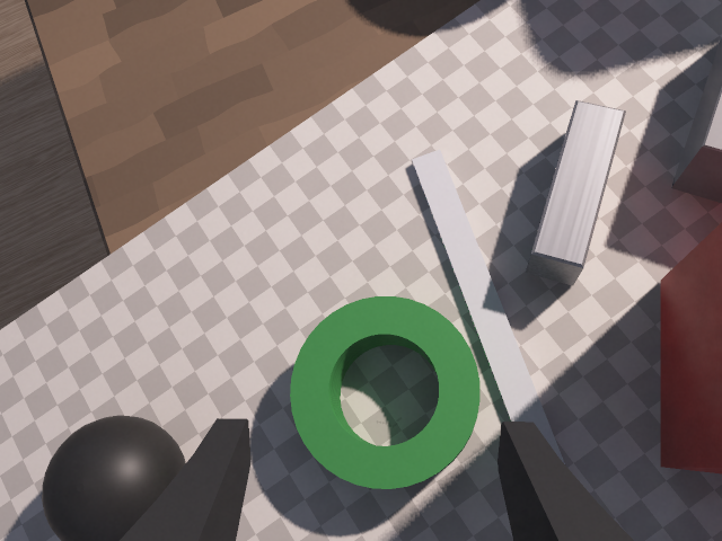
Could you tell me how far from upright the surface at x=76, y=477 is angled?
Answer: 81°
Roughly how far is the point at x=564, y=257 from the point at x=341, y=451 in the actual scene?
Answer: 85 mm
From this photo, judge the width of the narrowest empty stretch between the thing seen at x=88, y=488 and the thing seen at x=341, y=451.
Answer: 35 mm
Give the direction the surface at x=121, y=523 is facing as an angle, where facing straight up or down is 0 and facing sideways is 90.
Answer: 43°
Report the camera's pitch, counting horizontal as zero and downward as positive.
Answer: 72°
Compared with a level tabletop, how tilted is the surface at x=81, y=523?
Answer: 27°
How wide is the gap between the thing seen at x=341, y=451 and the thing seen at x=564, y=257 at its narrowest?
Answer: 31 mm
